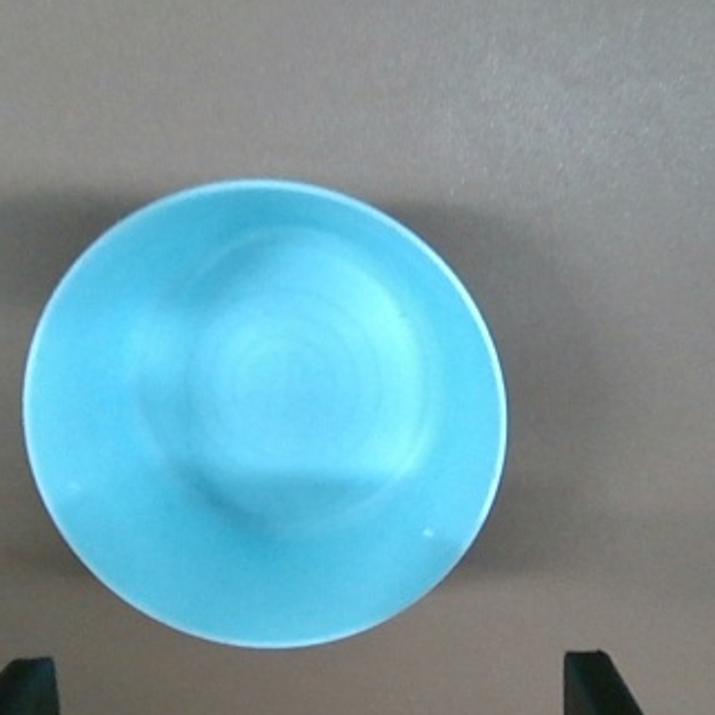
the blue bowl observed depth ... 25 cm
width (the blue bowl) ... 12 cm
